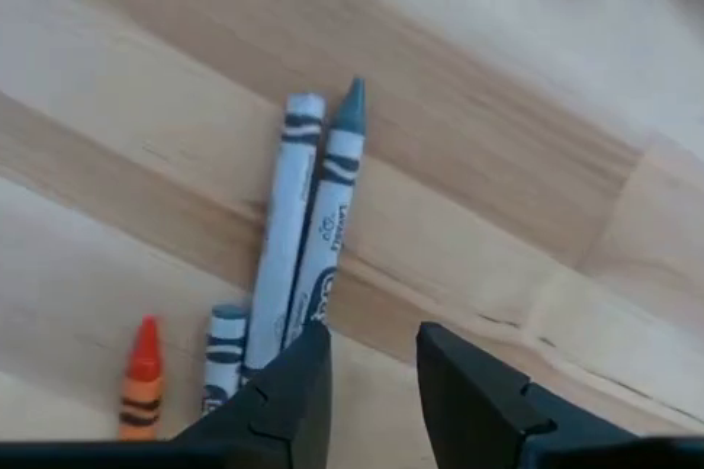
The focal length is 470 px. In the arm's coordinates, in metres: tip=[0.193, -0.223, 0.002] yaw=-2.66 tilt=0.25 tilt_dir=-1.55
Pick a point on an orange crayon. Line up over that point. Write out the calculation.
Orange crayon: pixel (140, 416)
Going straight down, the gripper lands at: (371, 324)
Error right in the image: about -0.058 m
Error up in the image: about -0.020 m
Image right, in the arm's axes = (cos(yaw), sin(yaw)) = (cos(-2.66), sin(-2.66)) = (-0.886, -0.463)
Image up, in the arm's axes = (-sin(yaw), cos(yaw)) = (0.463, -0.886)
Move = error right * image right + error up * image up = -0.058 * (-0.886, -0.463) + (-0.020) * (0.463, -0.886) = (0.042, 0.045) m
Goal = tip + move = (0.193, -0.223) + (0.042, 0.045) = (0.235, -0.178) m
Distance to move = sqrt(0.042^2 + 0.045^2) = 0.062 m
Lined up before moving (within 0.02 m)? 0.062 >= 0.02, so no
